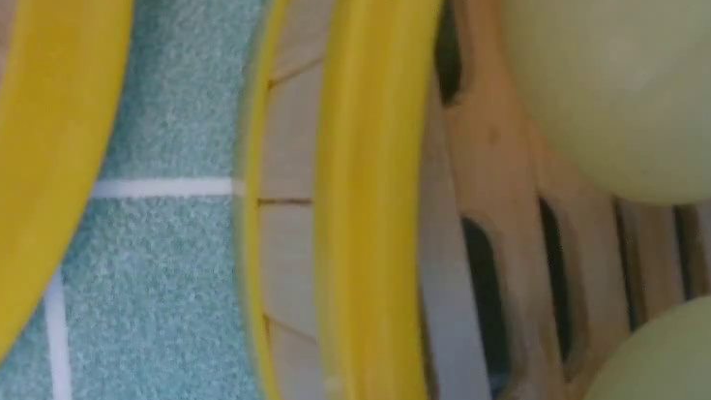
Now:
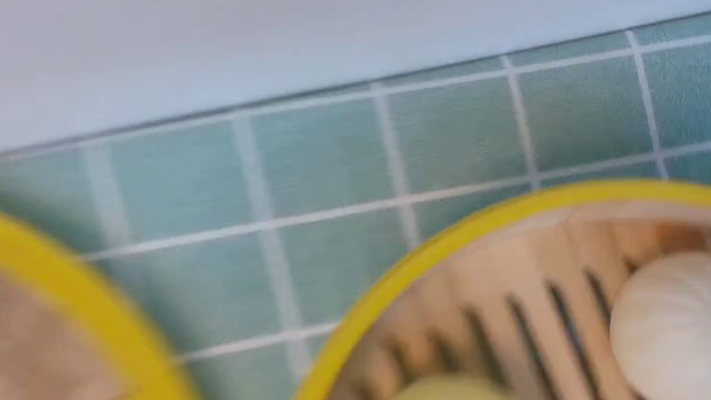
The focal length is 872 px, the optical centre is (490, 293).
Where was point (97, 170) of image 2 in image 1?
out of view
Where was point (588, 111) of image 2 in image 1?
out of view
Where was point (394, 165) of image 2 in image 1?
out of view
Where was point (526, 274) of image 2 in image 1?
out of view
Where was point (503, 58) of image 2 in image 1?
out of view
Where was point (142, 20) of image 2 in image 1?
out of view
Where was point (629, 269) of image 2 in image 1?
out of view
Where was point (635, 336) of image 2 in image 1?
out of view
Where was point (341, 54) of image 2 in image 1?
out of view
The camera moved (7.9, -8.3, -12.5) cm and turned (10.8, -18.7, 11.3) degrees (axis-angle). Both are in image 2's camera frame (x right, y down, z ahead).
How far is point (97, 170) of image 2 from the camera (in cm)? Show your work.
Match in image 1: out of view, so can't triangulate
Estimated depth ≈ 28.6 cm
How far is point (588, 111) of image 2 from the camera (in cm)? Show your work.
Match in image 1: out of view, so can't triangulate
Estimated depth ≈ 31.0 cm
